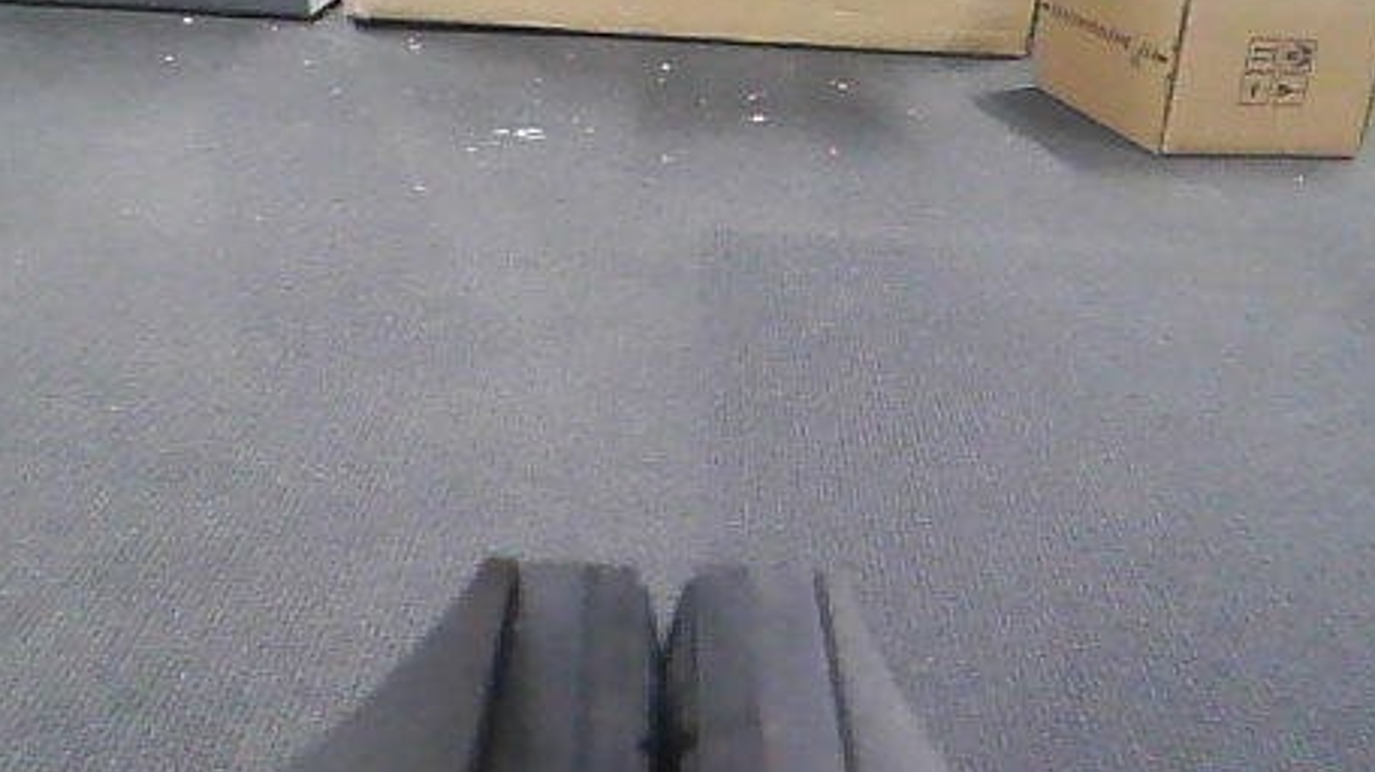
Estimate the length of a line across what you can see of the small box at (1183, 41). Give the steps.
Actual span ≈ 19.1 cm
Edges: (1038, 14), (1373, 77)
Apparent span = √((1373 − 1038)² + (77 − 14)²) = 341 px
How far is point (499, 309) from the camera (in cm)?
53.5
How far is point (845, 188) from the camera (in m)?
0.690
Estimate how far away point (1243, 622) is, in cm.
37.2
